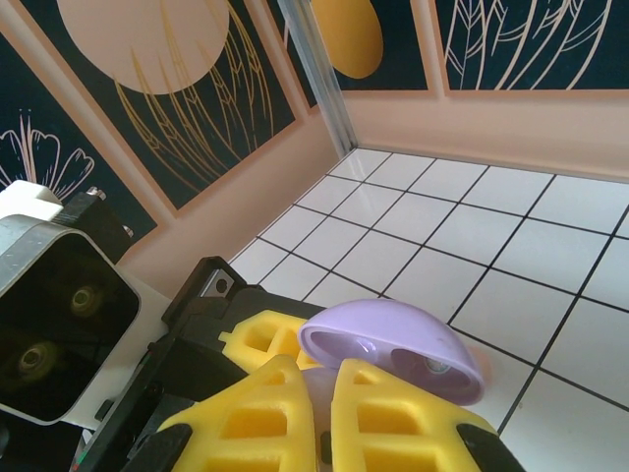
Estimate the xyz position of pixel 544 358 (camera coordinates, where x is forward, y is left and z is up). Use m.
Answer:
(0.383, -0.230, -0.118)

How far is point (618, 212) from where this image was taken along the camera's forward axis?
1.556 ft

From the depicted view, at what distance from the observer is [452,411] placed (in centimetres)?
6.6

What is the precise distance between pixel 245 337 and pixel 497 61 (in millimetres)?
583

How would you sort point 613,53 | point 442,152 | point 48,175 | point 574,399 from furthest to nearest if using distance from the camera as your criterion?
point 442,152
point 48,175
point 613,53
point 574,399

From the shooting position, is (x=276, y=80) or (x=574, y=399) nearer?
(x=574, y=399)

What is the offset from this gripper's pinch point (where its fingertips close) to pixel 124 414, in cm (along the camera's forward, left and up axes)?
(4.1, 6.8, -2.6)

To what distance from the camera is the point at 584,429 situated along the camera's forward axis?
330 millimetres

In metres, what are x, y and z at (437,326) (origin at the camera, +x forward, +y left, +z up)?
(0.097, -0.031, -0.022)

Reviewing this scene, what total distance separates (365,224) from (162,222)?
354mm

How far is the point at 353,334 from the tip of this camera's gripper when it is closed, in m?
0.014

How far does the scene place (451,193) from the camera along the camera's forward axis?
620 millimetres

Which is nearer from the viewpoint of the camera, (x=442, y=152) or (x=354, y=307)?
(x=354, y=307)

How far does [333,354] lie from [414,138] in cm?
72.1

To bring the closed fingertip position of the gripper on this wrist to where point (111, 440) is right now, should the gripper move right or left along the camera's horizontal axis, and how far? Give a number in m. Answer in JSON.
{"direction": "left", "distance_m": 0.070}

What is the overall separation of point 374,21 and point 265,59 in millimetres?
212

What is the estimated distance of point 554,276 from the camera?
0.445 m

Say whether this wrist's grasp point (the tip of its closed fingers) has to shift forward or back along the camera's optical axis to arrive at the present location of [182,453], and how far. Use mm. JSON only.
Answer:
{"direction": "back", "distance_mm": 36}

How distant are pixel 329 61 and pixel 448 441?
2.702 ft

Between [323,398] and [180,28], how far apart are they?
690 mm

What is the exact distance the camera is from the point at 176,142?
664mm

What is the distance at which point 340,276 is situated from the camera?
577 millimetres

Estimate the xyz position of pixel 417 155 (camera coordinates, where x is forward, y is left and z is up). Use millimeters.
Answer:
(742, -197, 161)

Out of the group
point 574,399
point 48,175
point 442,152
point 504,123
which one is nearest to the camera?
point 574,399

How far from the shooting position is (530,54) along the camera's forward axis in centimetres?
51.3

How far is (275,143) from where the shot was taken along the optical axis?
0.792 meters

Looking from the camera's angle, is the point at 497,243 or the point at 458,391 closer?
the point at 458,391
